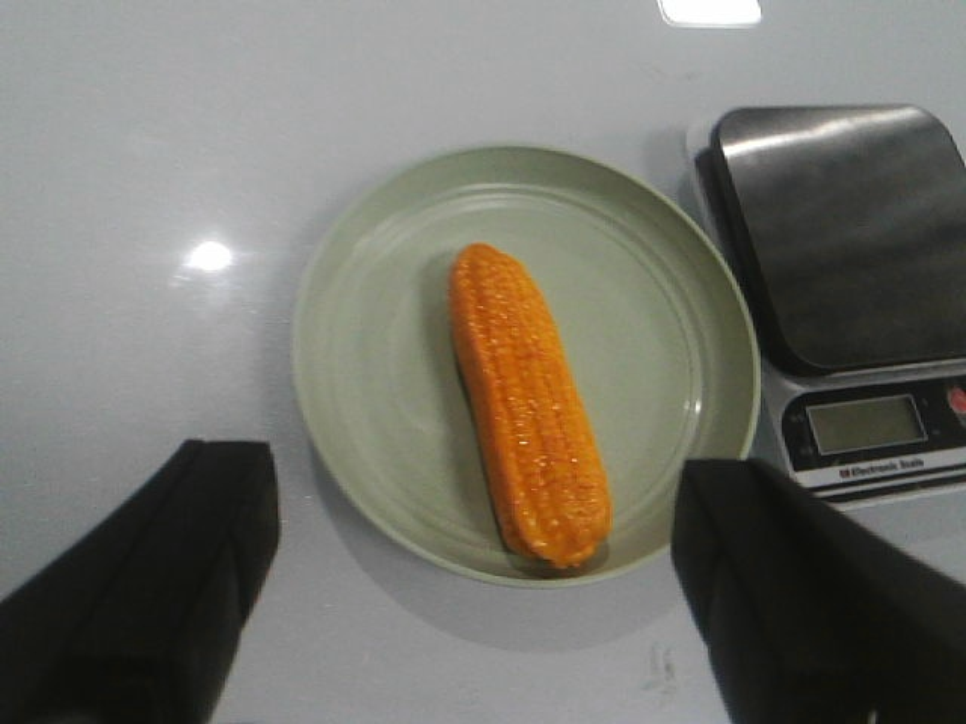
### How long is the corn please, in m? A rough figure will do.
Somewhere around 0.13m.

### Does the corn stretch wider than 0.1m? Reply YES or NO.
NO.

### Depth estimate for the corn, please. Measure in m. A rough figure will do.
Somewhere near 0.28m.

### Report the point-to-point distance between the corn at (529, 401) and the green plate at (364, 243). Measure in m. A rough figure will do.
Best guess: 0.10m.

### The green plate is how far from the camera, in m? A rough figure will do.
Estimated at 0.32m.

